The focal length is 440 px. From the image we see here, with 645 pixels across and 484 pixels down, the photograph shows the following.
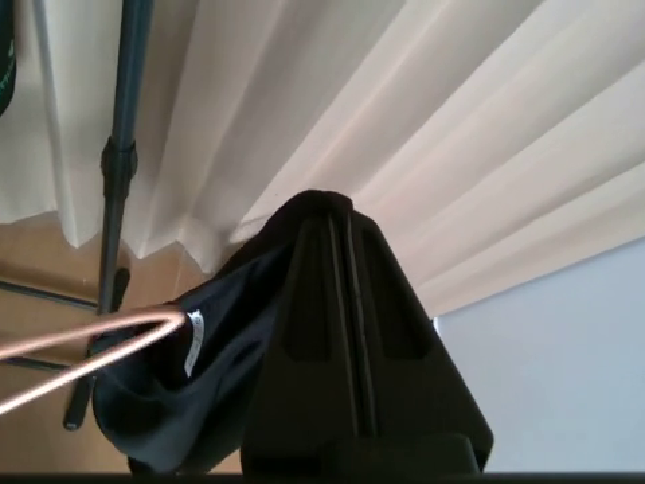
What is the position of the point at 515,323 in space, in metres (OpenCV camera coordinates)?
(0.512, 0.217, 1.186)

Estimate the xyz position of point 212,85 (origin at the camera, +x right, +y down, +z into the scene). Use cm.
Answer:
(-17.4, -24.7, 68.3)

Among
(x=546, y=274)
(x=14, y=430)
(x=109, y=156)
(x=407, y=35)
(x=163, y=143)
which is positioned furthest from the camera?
(x=546, y=274)

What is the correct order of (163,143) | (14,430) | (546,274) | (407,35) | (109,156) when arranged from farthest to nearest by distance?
(546,274) → (14,430) → (163,143) → (407,35) → (109,156)

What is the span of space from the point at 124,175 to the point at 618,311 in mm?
1008

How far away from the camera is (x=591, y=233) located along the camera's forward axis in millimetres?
974

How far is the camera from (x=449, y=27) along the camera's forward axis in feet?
1.88

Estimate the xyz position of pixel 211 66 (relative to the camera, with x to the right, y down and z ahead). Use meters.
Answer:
(-0.164, -0.258, 0.636)

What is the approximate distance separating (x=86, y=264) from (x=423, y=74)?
93.5 centimetres

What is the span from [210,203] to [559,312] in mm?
879

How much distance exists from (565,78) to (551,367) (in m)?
0.70

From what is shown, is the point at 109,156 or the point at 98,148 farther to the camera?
the point at 98,148

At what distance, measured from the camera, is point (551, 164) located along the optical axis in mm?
784

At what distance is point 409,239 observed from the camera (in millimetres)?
1052

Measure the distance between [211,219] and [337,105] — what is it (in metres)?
0.51

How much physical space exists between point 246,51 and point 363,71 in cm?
19.1

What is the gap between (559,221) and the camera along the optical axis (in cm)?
93.8

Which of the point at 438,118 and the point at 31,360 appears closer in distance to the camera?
the point at 438,118

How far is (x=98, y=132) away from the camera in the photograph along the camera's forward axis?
0.78m

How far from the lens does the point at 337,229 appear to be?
0.370 feet

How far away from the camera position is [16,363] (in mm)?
943

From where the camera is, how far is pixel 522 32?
555 mm

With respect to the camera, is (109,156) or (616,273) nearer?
(109,156)
